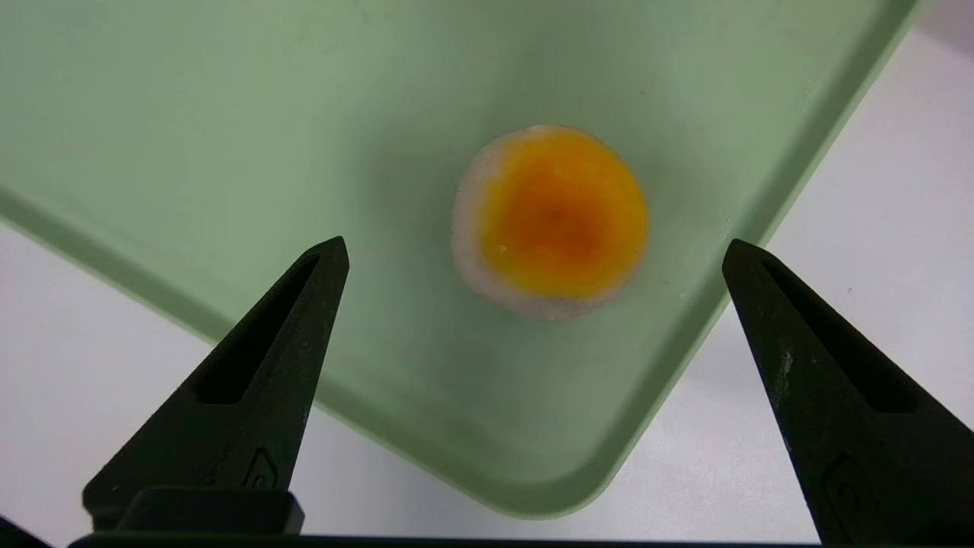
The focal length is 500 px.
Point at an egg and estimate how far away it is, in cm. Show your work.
Position in the image: (549, 237)
Opposite edges: (461, 177), (637, 265)
Apparent size = √((637 - 461)² + (265 - 177)²) = 197 px
True size ≈ 6.4 cm
Depth = focal length · true size / apparent size = 500 · 6.4 / 197 = 16.2 cm
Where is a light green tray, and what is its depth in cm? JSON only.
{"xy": [231, 130], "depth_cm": 19.6}
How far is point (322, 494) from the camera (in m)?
0.214
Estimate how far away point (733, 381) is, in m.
0.190
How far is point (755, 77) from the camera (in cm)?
17.4
